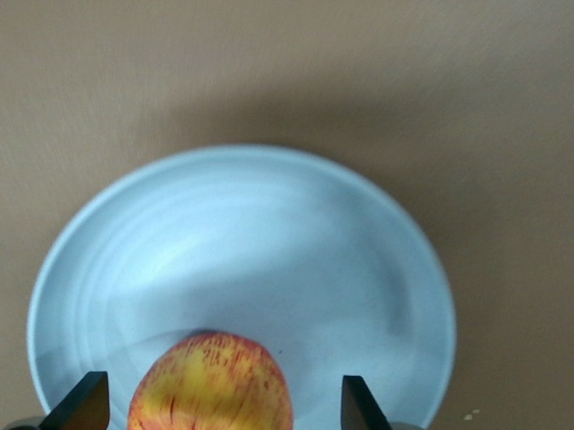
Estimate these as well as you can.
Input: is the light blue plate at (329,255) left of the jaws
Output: no
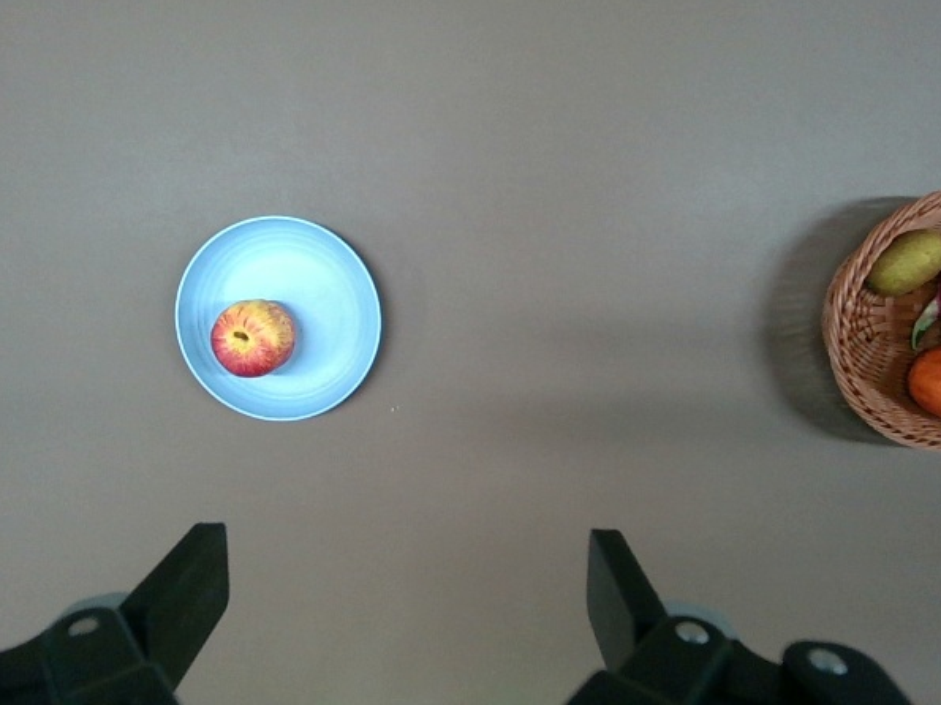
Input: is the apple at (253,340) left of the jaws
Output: yes
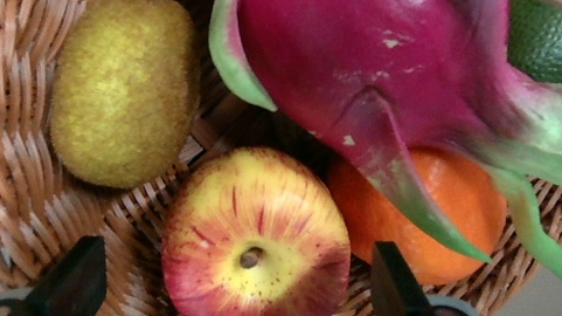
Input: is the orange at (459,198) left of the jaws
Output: no
